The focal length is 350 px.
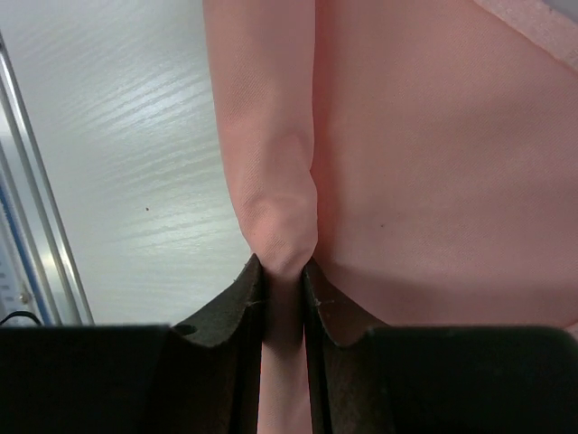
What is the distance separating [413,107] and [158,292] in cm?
17.1

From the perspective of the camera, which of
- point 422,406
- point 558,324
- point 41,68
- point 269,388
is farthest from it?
point 41,68

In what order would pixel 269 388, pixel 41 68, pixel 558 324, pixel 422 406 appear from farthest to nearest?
pixel 41 68 > pixel 269 388 > pixel 558 324 > pixel 422 406

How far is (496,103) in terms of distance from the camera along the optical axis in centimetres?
10.5

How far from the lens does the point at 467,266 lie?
0.396ft

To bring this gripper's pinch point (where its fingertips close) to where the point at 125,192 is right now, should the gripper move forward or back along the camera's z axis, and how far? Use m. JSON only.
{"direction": "forward", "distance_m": 0.053}

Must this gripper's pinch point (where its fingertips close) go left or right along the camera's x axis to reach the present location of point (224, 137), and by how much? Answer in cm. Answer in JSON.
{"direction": "left", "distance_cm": 2.1}

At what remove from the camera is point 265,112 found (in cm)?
11.6

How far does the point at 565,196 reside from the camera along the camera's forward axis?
103mm

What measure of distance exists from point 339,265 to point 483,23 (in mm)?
95

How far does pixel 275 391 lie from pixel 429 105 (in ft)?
0.380

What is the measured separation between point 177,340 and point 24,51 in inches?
10.27

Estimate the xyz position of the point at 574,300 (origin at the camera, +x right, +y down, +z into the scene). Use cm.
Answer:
(8.9, 2.6, 10.8)

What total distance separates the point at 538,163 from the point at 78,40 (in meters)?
0.223

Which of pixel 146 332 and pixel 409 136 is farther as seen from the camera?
pixel 409 136

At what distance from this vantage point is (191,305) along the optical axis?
0.197 metres

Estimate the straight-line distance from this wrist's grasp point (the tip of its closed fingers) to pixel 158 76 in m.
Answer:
0.109

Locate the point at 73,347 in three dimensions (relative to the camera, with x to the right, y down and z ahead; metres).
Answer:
(-0.020, 0.012, 0.033)

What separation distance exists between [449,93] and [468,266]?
5.8 centimetres

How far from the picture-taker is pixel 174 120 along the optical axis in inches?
6.71

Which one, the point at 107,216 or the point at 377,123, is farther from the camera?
the point at 107,216

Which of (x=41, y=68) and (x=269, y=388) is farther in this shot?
(x=41, y=68)

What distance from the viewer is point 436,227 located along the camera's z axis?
123 millimetres

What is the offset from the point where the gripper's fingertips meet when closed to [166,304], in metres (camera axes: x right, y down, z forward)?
(-0.069, 0.030, 0.059)

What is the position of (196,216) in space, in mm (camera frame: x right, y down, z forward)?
(-46, -1, 178)

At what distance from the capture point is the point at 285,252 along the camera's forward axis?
0.409 feet

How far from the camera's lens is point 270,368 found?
13.1cm
